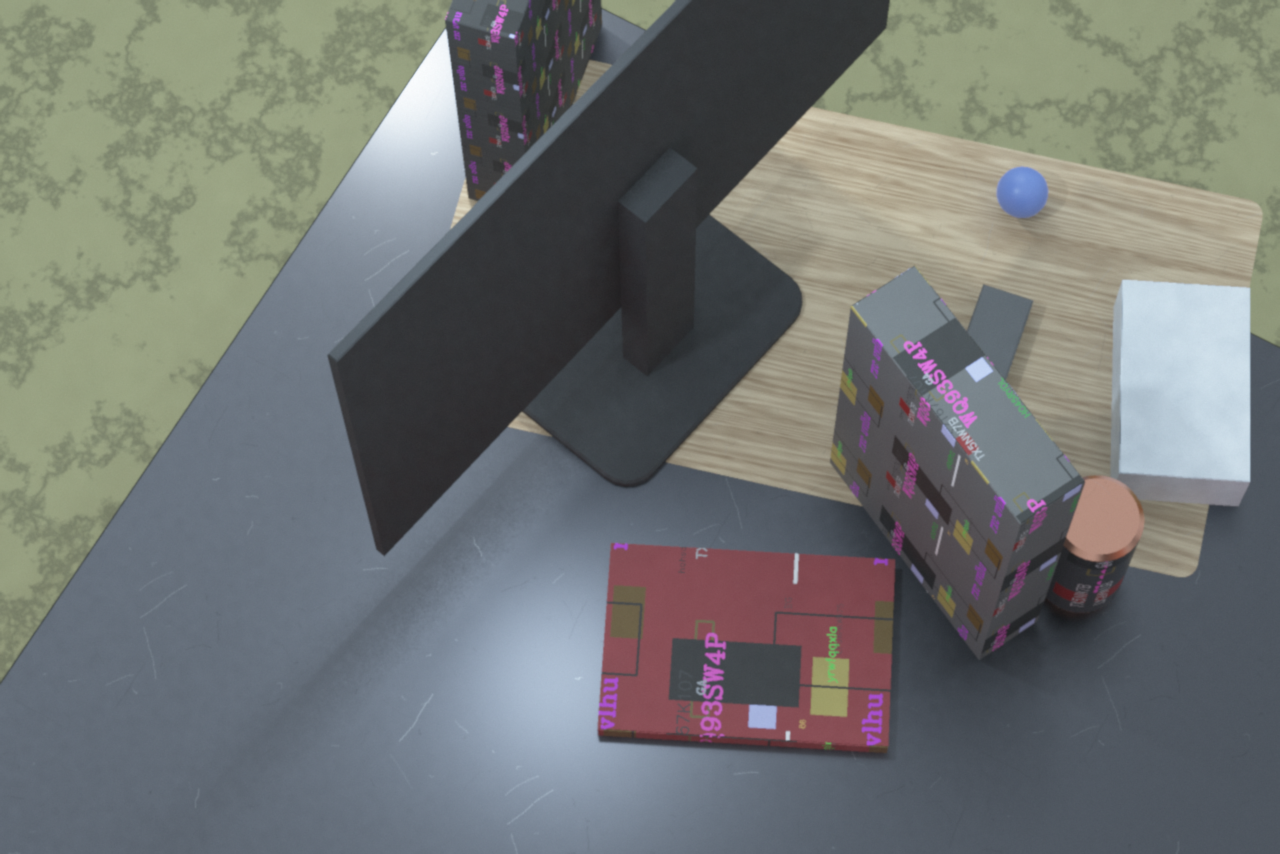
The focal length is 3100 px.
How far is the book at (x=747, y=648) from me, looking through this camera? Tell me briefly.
The camera is 2.30 m from the book at (x=747, y=648).
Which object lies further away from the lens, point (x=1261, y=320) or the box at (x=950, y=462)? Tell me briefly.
Probably point (x=1261, y=320).
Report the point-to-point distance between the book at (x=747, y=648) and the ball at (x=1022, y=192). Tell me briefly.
Roughly 0.42 m in a straight line.
